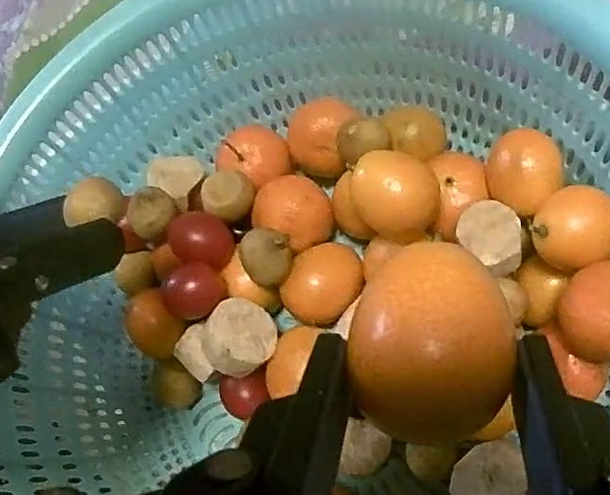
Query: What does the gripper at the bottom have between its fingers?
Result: A round orange fruit
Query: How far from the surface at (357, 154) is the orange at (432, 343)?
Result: 17.6cm.
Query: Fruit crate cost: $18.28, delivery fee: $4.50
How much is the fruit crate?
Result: $18.28
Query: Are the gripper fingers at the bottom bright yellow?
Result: No, they're black
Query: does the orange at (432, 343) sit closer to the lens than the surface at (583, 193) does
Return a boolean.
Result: True
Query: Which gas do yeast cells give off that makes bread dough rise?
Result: Carbon dioxide
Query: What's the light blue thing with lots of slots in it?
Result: A plastic basket
